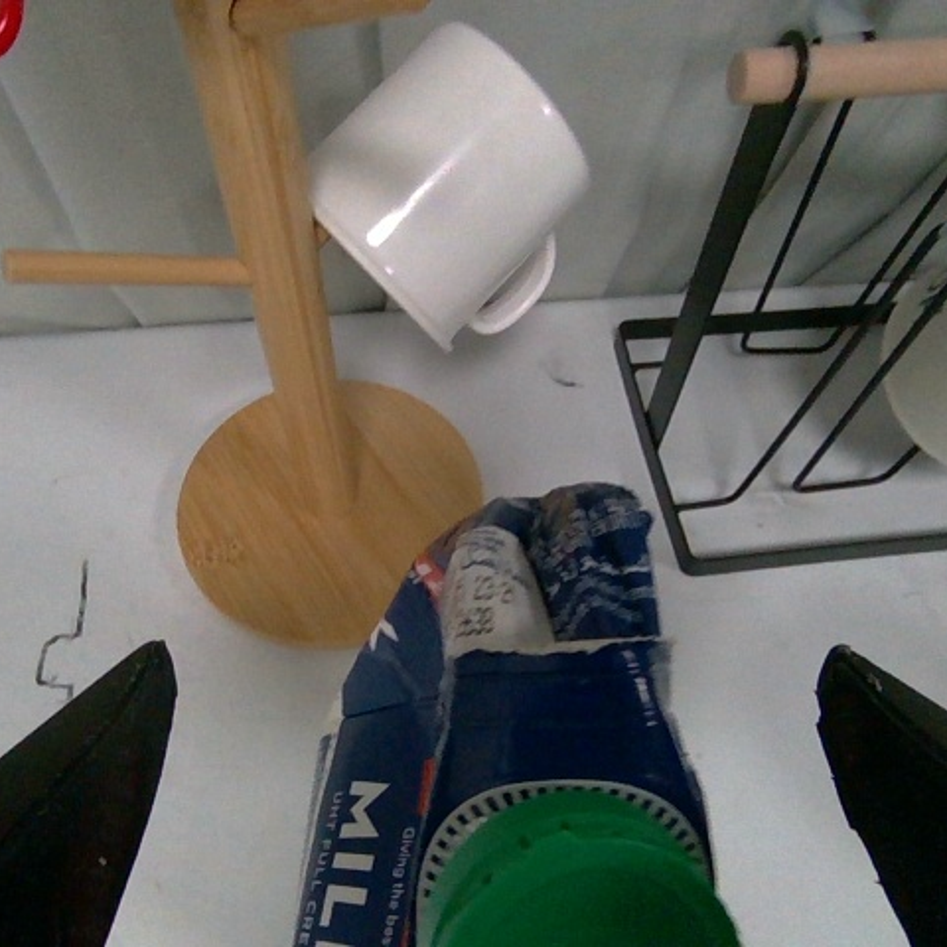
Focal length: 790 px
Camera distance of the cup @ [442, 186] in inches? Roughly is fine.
8

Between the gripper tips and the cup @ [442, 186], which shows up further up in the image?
the cup @ [442, 186]

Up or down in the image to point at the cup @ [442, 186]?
up

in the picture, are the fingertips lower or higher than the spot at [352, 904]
higher

